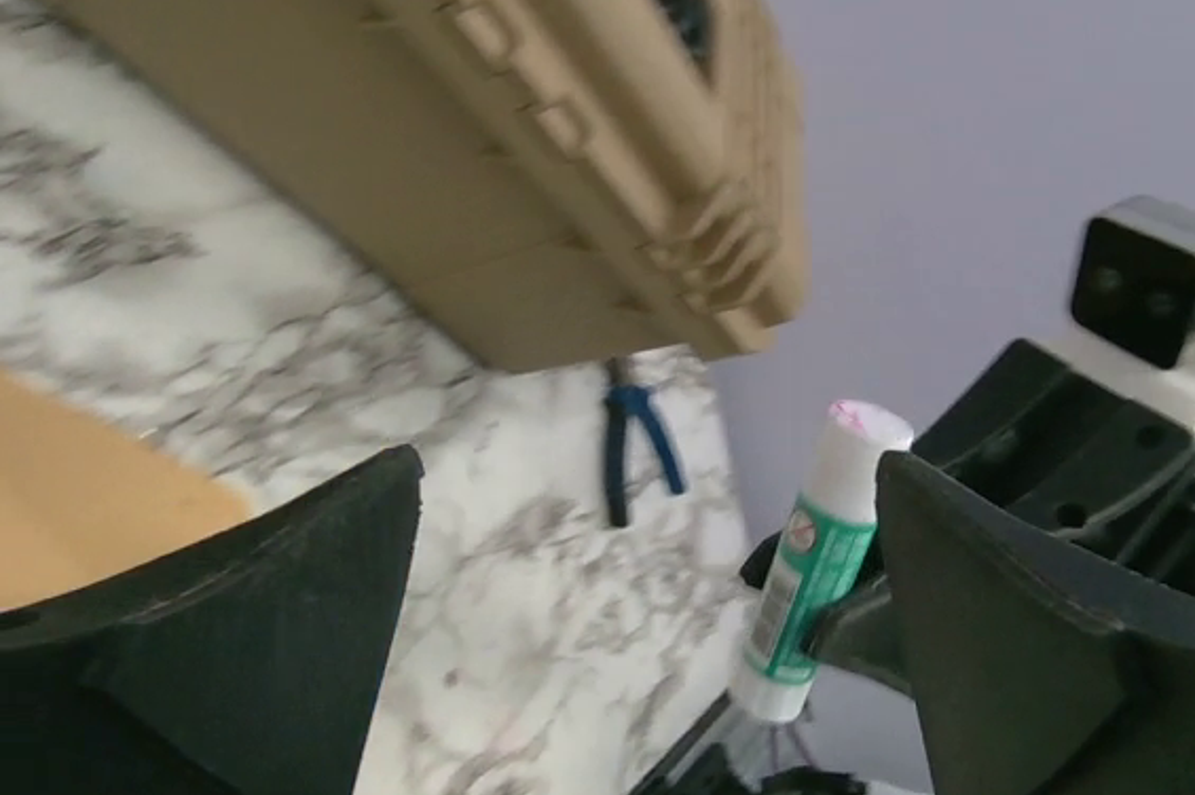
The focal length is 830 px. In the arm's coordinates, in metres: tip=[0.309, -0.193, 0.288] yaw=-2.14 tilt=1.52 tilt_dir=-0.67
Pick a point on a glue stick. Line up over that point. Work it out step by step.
Glue stick: pixel (830, 531)
Going straight down, the gripper lands: left of the picture
Offset right in the picture ≈ 0.050 m
Offset up in the picture ≈ 0.002 m
Picture right, in the arm's axes = (cos(yaw), sin(yaw)) = (cos(-2.14), sin(-2.14)) = (-0.539, -0.842)
Picture up, in the arm's axes = (-sin(yaw), cos(yaw)) = (0.842, -0.539)
Move = offset right · picture right + offset up · picture up = 0.050 · (-0.539, -0.842) + 0.002 · (0.842, -0.539) = (-0.025, -0.043) m
Target = tip + move = (0.309, -0.193) + (-0.025, -0.043) = (0.284, -0.236) m
Distance to move = √((-0.025)² + (-0.043)²) = 0.050 m
Lined up already (within 0.02 m)? 0.050 ≥ 0.02, so no
